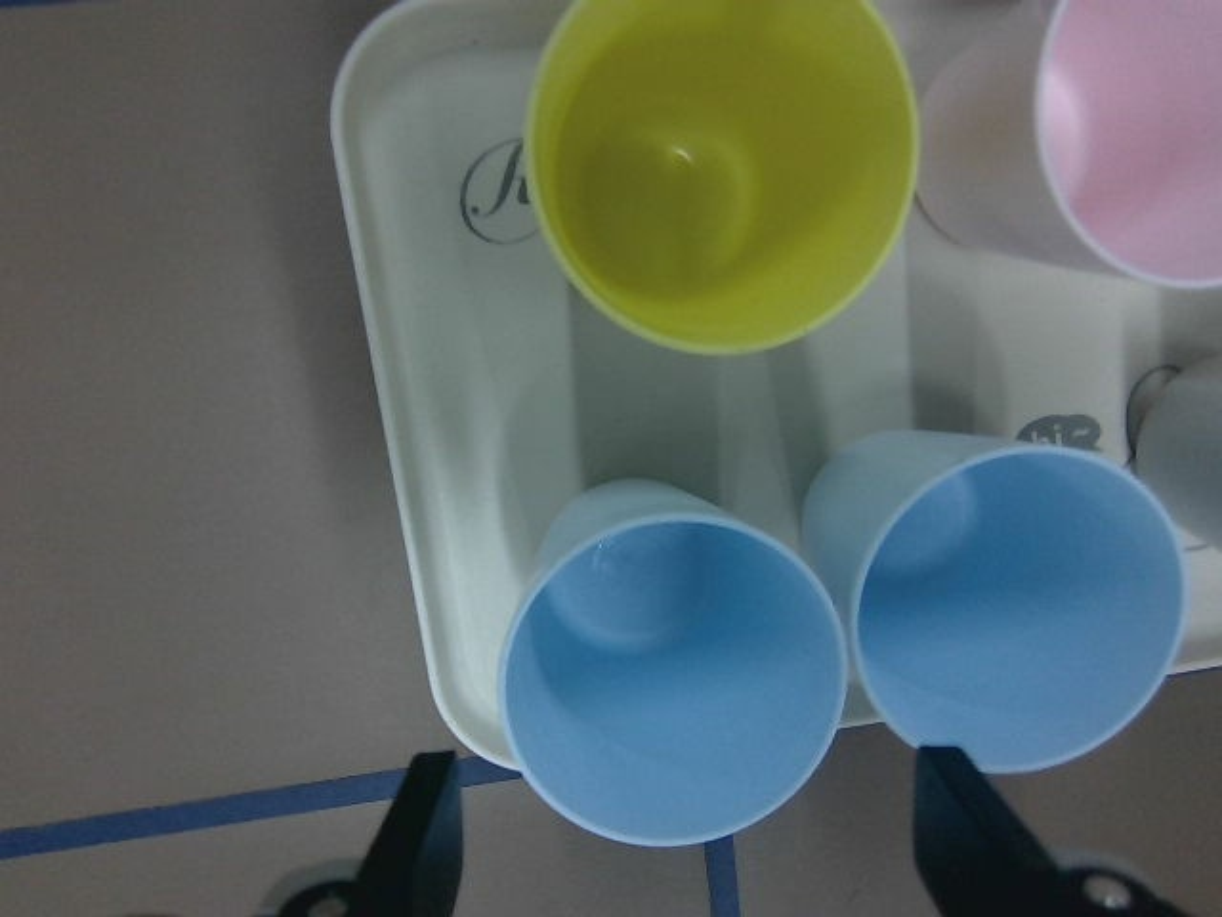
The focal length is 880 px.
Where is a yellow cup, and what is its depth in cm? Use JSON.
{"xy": [722, 163], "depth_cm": 24.6}
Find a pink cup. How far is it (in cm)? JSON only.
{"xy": [1135, 136], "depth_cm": 24.0}
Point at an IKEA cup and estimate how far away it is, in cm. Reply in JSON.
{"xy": [673, 684], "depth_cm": 25.1}
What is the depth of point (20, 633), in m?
0.271
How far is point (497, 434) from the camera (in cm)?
26.9
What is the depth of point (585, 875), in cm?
30.7
